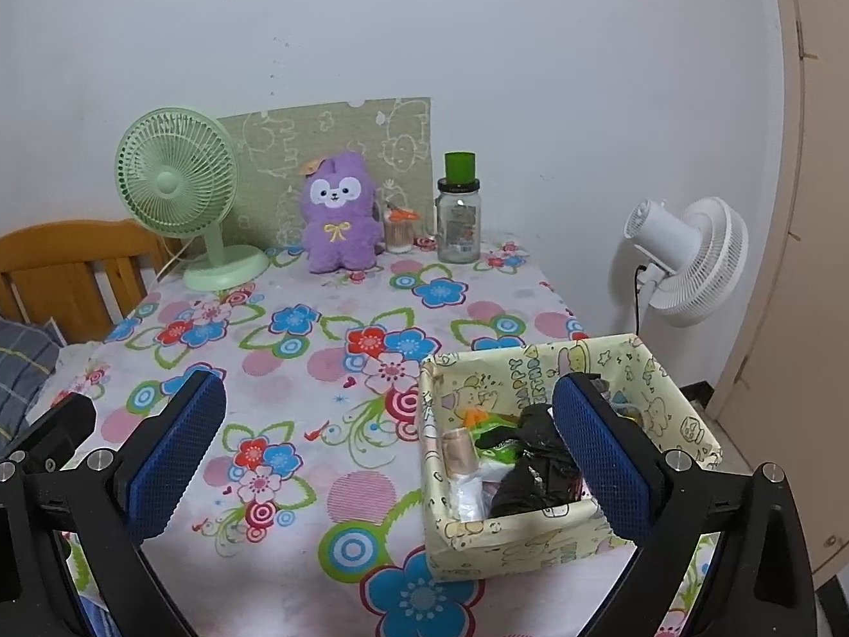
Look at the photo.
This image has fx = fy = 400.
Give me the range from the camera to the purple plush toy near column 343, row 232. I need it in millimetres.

It's roughly 669 millimetres from the lens.

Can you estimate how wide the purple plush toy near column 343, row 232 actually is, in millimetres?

Approximately 127 millimetres.

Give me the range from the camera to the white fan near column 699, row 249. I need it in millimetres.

It's about 610 millimetres away.

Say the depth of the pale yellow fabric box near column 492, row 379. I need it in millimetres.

307 millimetres from the camera.

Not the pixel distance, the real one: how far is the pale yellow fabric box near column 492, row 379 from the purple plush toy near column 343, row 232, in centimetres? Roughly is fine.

About 42 centimetres.

